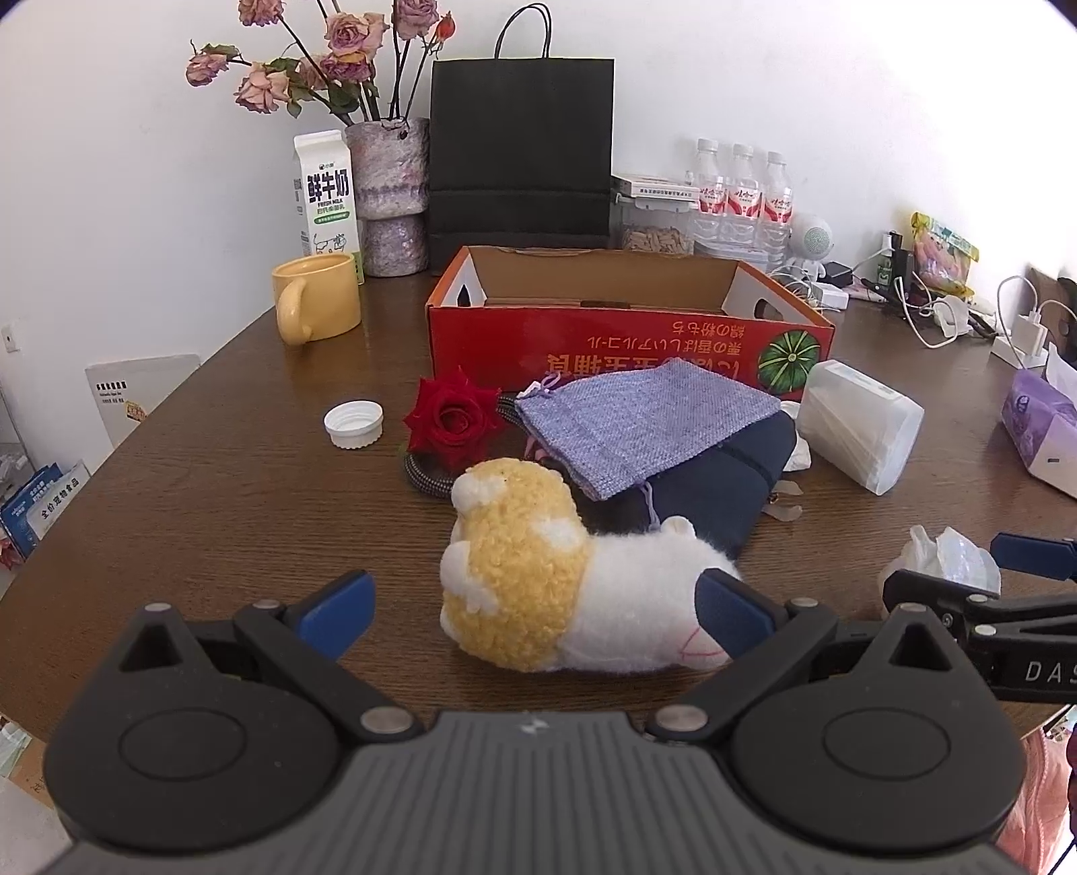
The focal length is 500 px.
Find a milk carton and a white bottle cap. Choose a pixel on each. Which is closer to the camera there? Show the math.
Milk carton: at (323, 159), depth ~ 54.7 cm
White bottle cap: at (353, 423), depth ~ 32.0 cm
Depths: 32.0 < 54.7
Answer: white bottle cap
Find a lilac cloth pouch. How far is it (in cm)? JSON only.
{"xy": [618, 429], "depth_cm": 28.4}
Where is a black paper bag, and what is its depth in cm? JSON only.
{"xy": [522, 134], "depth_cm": 58.7}
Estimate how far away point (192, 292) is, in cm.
79.8
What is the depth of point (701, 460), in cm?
25.6
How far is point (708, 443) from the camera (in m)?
0.261
